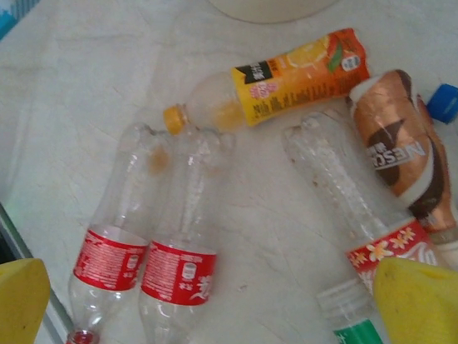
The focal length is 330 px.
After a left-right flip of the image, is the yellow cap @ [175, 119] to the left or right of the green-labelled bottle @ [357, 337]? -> right
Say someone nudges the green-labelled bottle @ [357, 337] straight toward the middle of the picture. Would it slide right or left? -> left
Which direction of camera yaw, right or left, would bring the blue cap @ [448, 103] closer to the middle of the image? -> right
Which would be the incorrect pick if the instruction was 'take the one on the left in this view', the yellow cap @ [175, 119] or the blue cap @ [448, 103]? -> the blue cap
